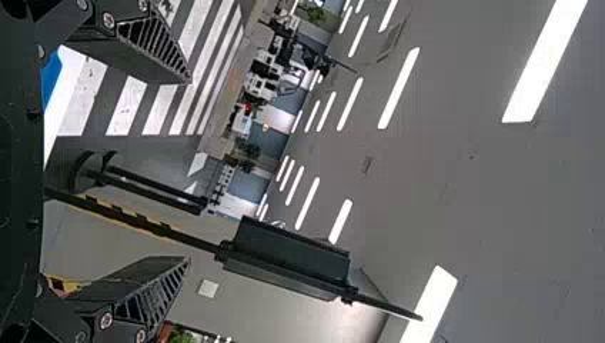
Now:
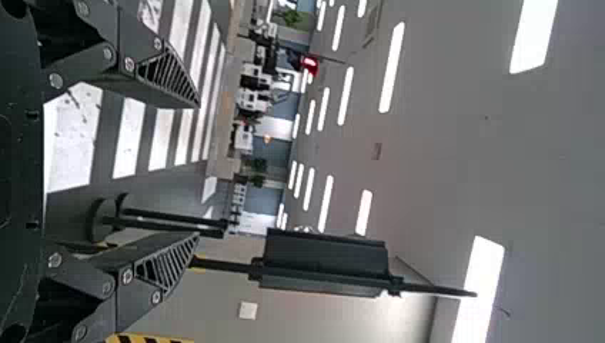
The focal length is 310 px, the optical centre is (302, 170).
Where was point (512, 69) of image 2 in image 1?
[505, 118]
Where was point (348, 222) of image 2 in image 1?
[325, 226]
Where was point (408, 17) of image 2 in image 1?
[424, 45]
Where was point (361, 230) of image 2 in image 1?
[334, 237]
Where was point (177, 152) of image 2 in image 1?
[174, 122]
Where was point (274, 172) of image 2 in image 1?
[265, 161]
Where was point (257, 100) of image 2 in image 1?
[264, 88]
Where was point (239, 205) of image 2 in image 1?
[223, 185]
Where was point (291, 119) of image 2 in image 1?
[294, 113]
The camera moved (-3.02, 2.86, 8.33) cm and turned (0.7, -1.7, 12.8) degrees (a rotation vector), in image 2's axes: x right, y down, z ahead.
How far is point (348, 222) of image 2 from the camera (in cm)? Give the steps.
Match in image 1: (325, 226)
Lens distortion: small
Corrected for the turn = (325, 226) rotated by (-0.7, 1.7, -12.8) degrees = (347, 223)
Parallax in x = 347 - 348 = -1 px, too small to triangulate
Depth by eye ~ 511.2 cm
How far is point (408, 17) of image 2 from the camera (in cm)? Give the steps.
Match in image 1: (424, 45)
Lens distortion: small
Corrected for the turn = (424, 45) rotated by (-0.7, 1.7, -12.8) degrees = (403, 23)
Parallax in y = 23 - 17 = 6 px, too small to triangulate
Depth by eye ~ 415.3 cm
